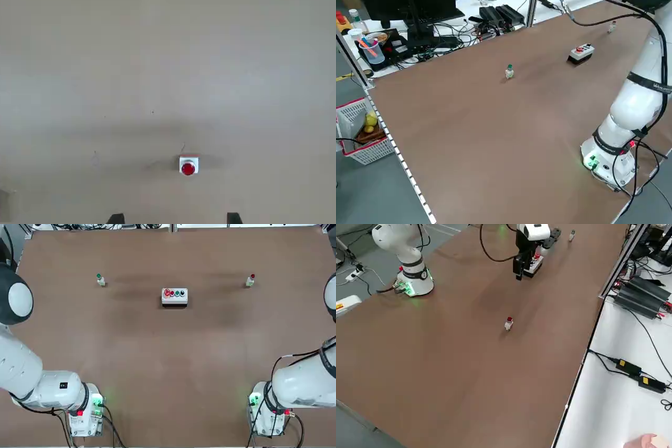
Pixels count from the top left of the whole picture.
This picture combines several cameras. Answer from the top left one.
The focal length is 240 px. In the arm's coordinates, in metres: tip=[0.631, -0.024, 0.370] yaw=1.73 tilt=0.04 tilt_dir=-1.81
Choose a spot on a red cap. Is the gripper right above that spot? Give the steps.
Red cap: at (188, 167)
Going straight down, the gripper lands at: (193, 144)
Gap right in the picture ≈ -0.008 m
Gap up in the picture ≈ -0.033 m
Picture right, in the arm's axes = (cos(yaw), sin(yaw)) = (cos(1.73), sin(1.73)) = (-0.159, 0.987)
Picture up, in the arm's axes = (-sin(yaw), cos(yaw)) = (-0.987, -0.159)
Move = gap right · picture right + gap up · picture up = -0.008 · (-0.159, 0.987) + (-0.033) · (-0.987, -0.159) = (0.034, -0.003) m
Goal = tip + move = (0.631, -0.024) + (0.034, -0.003) = (0.665, -0.027) m
Length of the move = √(0.034² + (-0.003)²) = 0.034 m
Lined up (within 0.02 m)? 0.034 ≥ 0.02, so no
